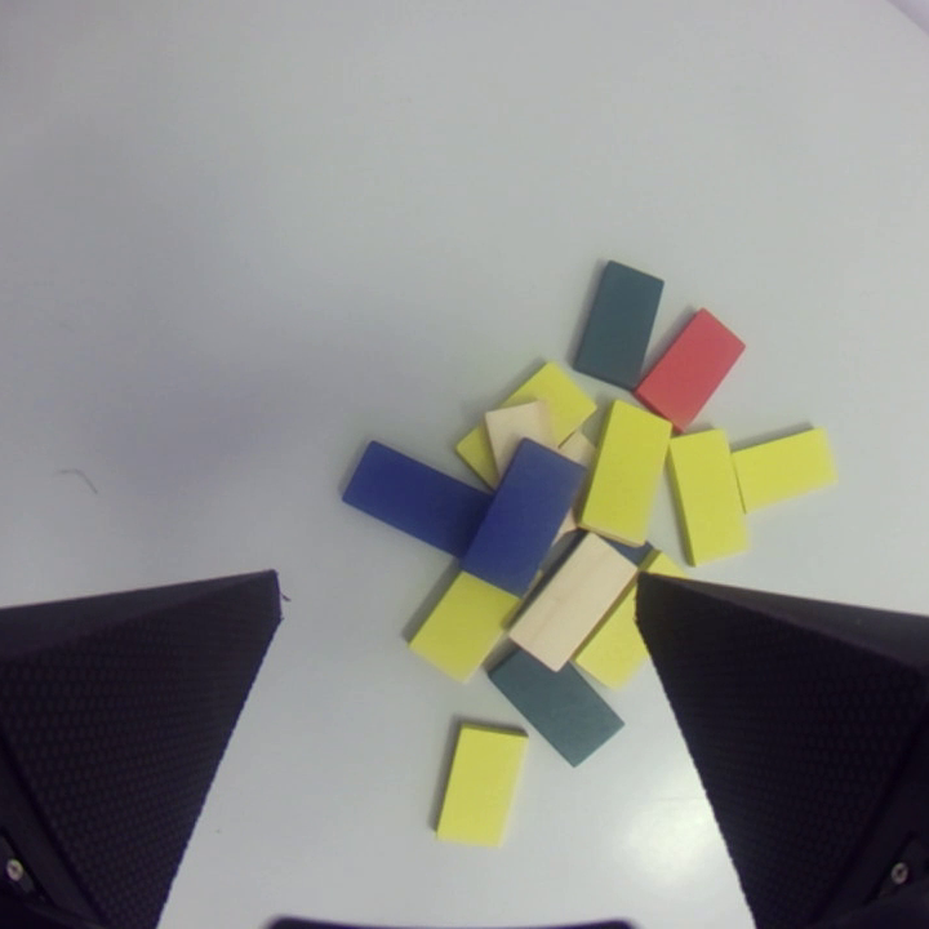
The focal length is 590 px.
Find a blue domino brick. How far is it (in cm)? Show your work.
Position in the image: (399, 492)
Edge pixels: (401, 531), (430, 468)
Apparent size = √((430 - 401)² + (531 - 468)²) = 69 px
Physical size ≈ 2.1 cm
Distance from the camera = focal length · physical size / apparent size = 590 · 2.1 / 69 = 18.0 cm
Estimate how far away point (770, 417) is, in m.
0.188
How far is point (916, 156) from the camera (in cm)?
21.7
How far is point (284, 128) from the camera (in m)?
0.211
